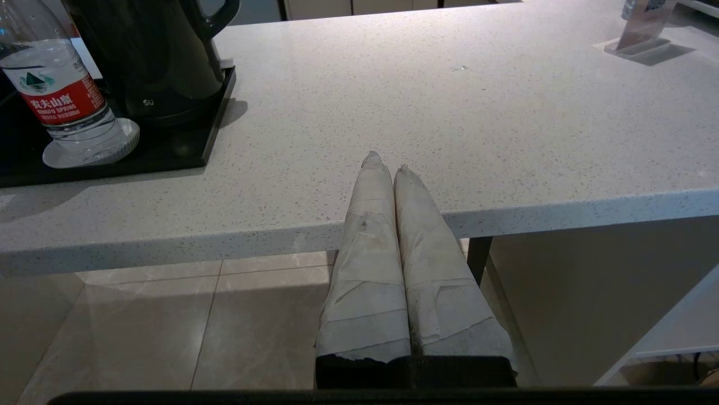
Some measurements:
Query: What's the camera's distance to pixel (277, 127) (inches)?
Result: 17.3 inches.
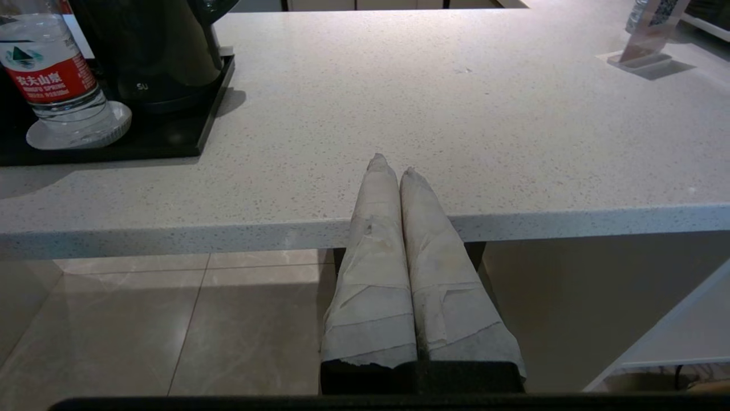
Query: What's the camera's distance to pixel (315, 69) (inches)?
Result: 20.9 inches.
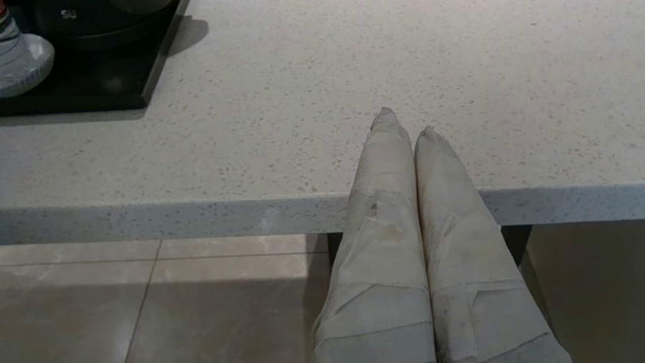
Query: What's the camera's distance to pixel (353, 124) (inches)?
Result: 14.3 inches.
